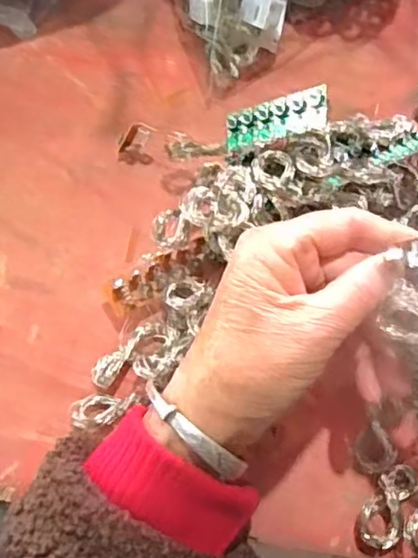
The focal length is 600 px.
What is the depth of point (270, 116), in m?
0.309
